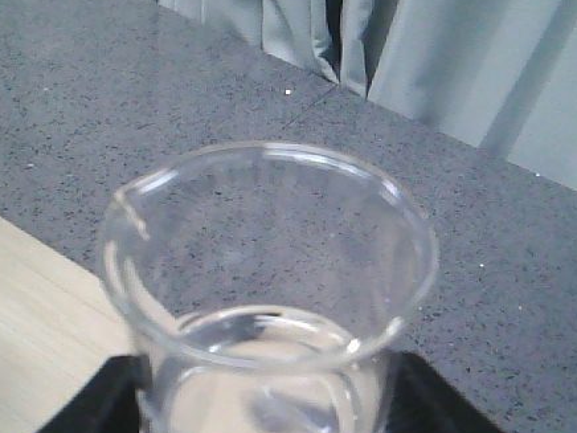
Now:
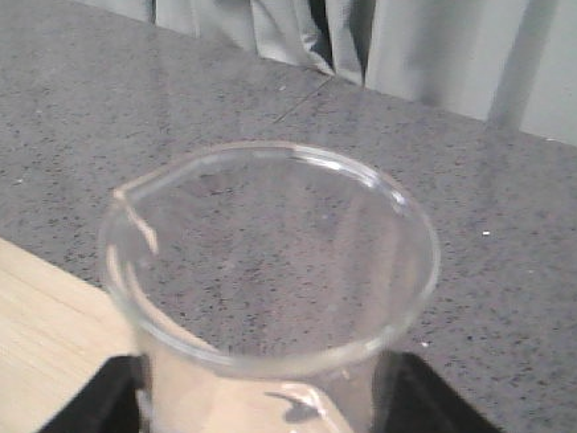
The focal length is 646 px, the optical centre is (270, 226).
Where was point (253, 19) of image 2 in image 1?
[263, 14]
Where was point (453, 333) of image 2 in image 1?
[454, 365]
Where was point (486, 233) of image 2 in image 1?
[481, 266]
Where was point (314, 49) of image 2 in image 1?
[323, 55]
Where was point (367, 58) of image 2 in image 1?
[374, 73]
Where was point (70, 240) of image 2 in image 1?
[88, 236]
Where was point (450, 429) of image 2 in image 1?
on the gripper
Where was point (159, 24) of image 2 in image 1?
[163, 4]
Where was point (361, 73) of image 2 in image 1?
[366, 85]
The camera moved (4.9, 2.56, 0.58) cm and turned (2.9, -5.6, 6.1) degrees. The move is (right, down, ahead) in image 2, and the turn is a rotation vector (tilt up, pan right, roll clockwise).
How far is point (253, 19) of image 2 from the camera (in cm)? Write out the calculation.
Match in image 1: (263, 14)
Lens distortion: small
Without the rotation = (263, 14) rotated by (-2.9, 5.6, -6.1) degrees = (305, 48)
Shift in x = 305 - 253 = 52 px
Pixels from centre = 305 - 270 = 35 px
Depth = (focal length · move right - pixels from centre · move ahead) / shift = (646 · 4.9 - 35 · 0.58) / 52 = (3165.4 - 20.3) / 52 = 3145.1 / 52 = 60.5 cm
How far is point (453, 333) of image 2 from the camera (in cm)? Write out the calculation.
Match in image 1: (454, 365)
Lens distortion: small
Without the rotation = (454, 365) rotated by (-2.9, 5.6, -6.1) degrees = (543, 380)
Shift in x = 543 - 453 = 90 px
Pixels from centre = 543 - 270 = 273 px
Depth = (focal length · move right - pixels from centre · move ahead) / shift = (646 · 4.9 - 273 · 0.58) / 90 = (3165.4 - 158.34) / 90 = 3007.06 / 90 = 33.4 cm
